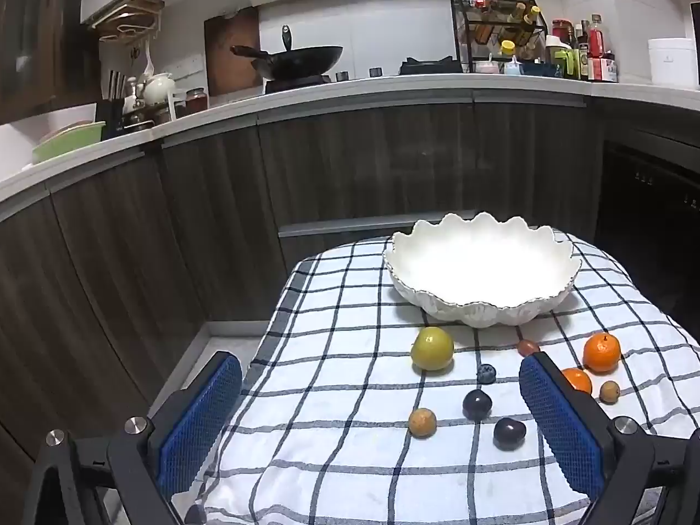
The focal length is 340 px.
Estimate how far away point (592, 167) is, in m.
0.86
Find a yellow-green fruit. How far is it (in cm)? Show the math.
Pixel: (434, 346)
Edge pixels: (432, 327), (432, 370)
Apparent size = 370 - 327 = 43 px
True size ≈ 4.6 cm
Depth = focal length * true size / apparent size = 340 * 4.6 / 43 = 36.4 cm
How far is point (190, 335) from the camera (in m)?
1.03
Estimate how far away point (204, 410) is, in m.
0.08
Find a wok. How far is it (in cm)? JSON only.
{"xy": [306, 61], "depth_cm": 93.3}
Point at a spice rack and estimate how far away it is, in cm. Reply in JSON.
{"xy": [467, 16], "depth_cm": 97.7}
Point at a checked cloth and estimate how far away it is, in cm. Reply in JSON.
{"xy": [321, 495], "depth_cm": 22.7}
